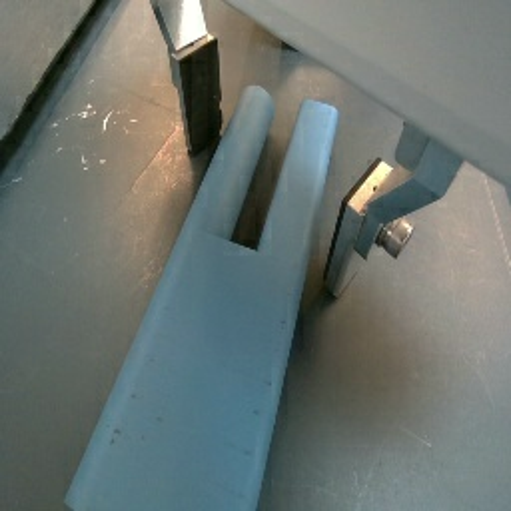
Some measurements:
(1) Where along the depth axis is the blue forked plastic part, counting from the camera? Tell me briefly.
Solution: Somewhere near 9.0 cm.
